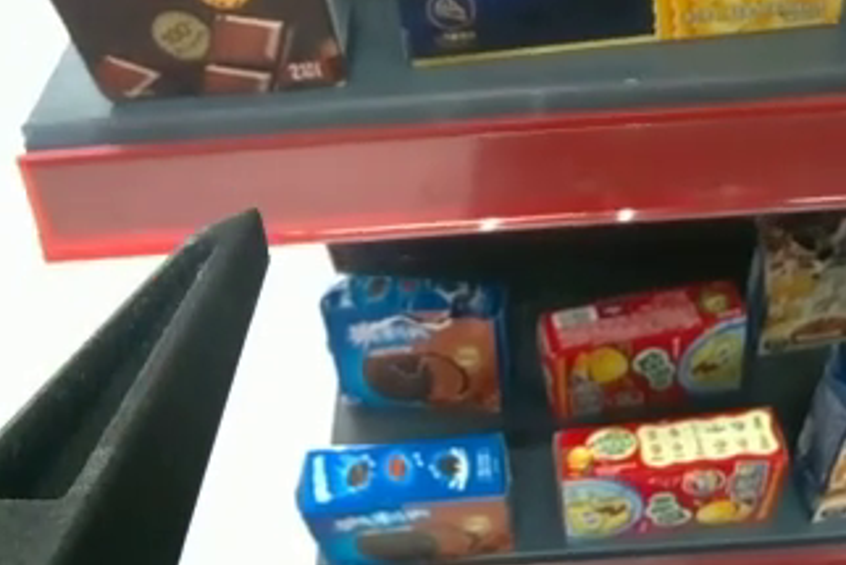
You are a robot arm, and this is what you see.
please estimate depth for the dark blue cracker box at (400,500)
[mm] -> 519
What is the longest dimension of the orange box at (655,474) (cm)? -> 13.9
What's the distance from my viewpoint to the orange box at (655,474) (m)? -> 0.531
